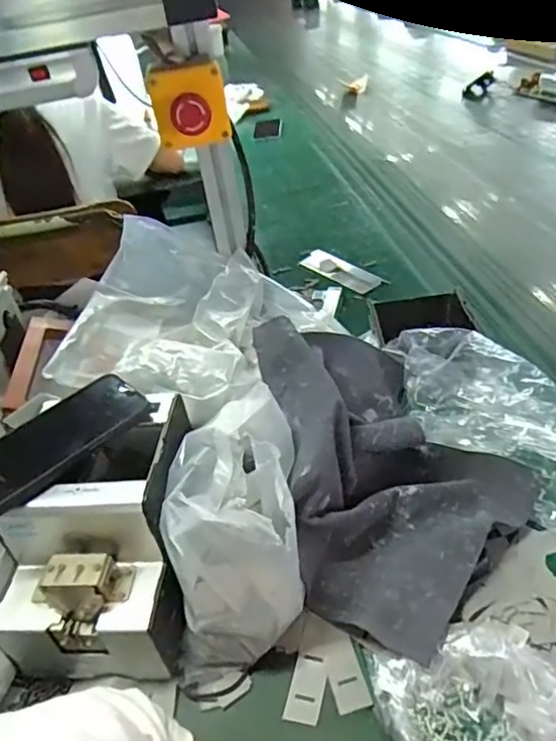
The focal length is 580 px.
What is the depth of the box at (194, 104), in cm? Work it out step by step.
Edges: (180, 63), (197, 147)
True span ≈ 8.6 cm
Span in the image = √((197 − 180)² + (147 − 63)²) = 86 px
Distance = focal length × true span ÷ span in the image = 580 × 8.6 ÷ 86 = 58.0 cm
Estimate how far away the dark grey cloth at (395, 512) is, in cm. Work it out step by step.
Edges: (254, 333), (527, 520)
True span ≈ 30.3 cm
Span in the image = √((527 − 254)² + (520 − 333)²) = 331 px
Distance = focal length × true span ÷ span in the image = 580 × 30.3 ÷ 331 = 53.1 cm
